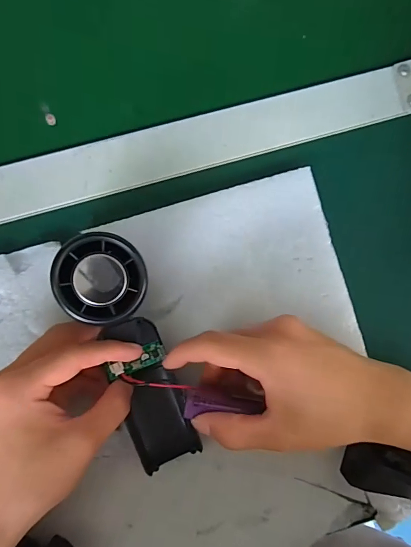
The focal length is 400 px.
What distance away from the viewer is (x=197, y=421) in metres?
0.232

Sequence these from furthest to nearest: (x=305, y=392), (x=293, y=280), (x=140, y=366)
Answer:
1. (x=293, y=280)
2. (x=140, y=366)
3. (x=305, y=392)

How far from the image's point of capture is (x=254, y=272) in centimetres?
29.8

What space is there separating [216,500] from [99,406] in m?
0.121

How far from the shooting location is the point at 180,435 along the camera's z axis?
0.886ft

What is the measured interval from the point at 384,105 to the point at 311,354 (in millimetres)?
225

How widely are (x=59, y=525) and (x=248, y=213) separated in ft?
0.848

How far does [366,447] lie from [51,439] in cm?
20.7

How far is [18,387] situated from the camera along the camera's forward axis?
0.713ft

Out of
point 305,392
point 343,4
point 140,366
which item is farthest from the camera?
point 343,4

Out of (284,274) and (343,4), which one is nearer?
(284,274)

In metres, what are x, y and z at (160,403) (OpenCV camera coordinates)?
(-0.031, 0.091, 0.269)

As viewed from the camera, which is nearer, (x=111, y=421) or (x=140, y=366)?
(x=111, y=421)

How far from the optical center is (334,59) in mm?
675

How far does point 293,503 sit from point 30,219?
0.943 feet

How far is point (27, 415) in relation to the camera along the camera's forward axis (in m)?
0.209

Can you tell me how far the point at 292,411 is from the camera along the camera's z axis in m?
0.217

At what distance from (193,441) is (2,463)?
12.1cm

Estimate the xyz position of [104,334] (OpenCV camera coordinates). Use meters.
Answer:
(-0.067, 0.041, 0.262)

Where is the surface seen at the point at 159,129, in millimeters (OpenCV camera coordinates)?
(-34, -107, 310)

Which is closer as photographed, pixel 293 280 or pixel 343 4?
pixel 293 280

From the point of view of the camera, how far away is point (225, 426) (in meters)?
0.222

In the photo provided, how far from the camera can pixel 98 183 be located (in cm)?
30.6
